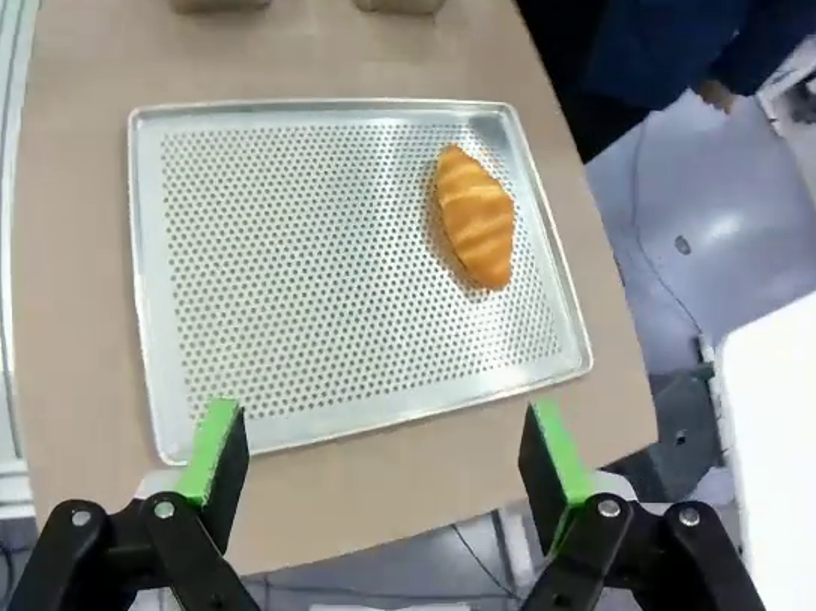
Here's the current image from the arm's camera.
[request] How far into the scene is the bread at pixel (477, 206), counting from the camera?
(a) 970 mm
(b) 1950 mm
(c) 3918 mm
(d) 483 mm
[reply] (d) 483 mm
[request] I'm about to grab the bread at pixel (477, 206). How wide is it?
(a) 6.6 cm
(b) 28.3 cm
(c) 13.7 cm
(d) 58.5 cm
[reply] (a) 6.6 cm
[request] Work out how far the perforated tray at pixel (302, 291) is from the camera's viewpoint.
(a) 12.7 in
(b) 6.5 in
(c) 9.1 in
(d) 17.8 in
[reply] (d) 17.8 in
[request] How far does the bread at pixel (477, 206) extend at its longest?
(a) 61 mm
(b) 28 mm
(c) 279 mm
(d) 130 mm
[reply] (d) 130 mm
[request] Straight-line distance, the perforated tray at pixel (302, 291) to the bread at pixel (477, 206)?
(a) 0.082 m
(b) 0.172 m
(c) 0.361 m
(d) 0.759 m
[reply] (b) 0.172 m
